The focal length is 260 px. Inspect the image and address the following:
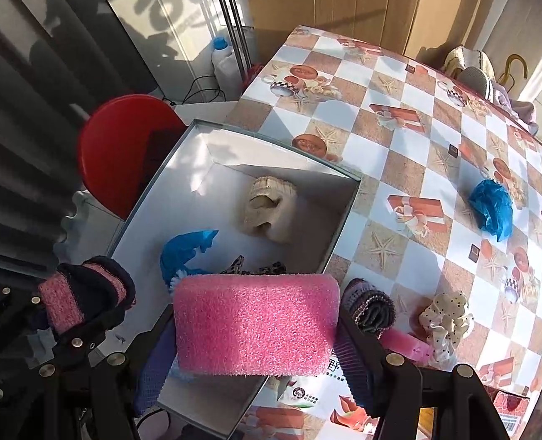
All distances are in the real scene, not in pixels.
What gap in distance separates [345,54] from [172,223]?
1.536 ft

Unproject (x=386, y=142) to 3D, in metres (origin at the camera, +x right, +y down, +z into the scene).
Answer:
(0.184, -0.126, 0.365)

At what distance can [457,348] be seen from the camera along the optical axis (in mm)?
257

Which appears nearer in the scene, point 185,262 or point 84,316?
point 84,316

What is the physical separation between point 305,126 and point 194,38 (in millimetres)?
853

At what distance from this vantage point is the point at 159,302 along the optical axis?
309 millimetres

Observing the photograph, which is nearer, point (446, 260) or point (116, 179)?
point (446, 260)

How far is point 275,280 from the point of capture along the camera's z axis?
104 mm

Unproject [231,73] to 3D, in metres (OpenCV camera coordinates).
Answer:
(-0.152, -0.614, 0.936)

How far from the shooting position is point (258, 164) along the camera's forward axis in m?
0.32

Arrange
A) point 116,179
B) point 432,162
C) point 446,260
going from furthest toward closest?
point 116,179 → point 432,162 → point 446,260

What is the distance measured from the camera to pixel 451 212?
1.052 ft

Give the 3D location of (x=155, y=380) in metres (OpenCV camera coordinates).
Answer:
(-0.040, 0.056, 0.070)

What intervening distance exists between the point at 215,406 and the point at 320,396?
0.11 metres

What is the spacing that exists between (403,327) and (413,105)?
0.38m

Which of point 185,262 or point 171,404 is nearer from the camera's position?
point 171,404

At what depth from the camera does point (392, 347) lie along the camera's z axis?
22.1cm

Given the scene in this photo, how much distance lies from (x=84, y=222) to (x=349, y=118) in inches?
47.44

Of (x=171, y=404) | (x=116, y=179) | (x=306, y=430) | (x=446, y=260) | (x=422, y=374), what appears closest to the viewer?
(x=422, y=374)

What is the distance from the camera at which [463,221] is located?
0.31m

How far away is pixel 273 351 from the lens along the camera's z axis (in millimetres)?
95

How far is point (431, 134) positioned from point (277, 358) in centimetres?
43.9

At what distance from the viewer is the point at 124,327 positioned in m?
0.29
